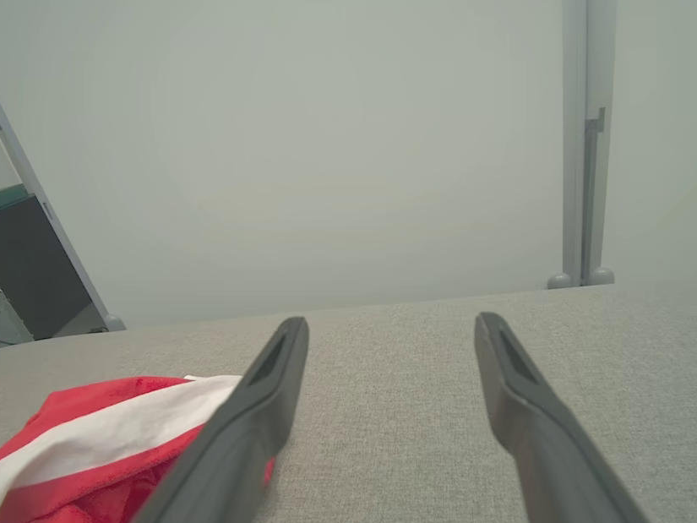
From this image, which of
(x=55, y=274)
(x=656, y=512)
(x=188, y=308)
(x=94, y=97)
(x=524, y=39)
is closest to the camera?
(x=656, y=512)

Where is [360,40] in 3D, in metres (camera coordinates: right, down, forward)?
(0.017, -0.309, 0.574)

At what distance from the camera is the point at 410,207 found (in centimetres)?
66.1

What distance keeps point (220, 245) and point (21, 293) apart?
0.75m

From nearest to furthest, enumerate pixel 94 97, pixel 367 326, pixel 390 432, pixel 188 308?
1. pixel 390 432
2. pixel 367 326
3. pixel 94 97
4. pixel 188 308

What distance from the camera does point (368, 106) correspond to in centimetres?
60.9

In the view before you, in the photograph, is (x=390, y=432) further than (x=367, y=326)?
No

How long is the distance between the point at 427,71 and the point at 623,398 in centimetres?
48.3

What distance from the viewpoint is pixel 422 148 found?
62.0cm

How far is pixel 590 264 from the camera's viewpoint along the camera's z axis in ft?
2.10

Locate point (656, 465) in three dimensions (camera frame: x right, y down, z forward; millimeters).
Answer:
(172, 115, 217)

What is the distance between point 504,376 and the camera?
8.3 centimetres

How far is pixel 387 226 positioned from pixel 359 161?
0.11m

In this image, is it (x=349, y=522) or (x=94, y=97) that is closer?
(x=349, y=522)

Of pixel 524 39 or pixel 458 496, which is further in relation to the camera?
pixel 524 39

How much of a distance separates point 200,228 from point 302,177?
0.21 m

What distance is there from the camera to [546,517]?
62 mm

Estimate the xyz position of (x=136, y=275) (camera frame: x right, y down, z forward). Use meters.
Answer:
(-0.393, 0.026, 0.809)

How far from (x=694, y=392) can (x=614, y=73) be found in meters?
0.47

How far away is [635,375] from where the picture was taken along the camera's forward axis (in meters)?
0.28

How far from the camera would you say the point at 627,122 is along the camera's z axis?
552 millimetres

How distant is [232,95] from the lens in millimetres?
637

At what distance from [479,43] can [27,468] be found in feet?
2.04
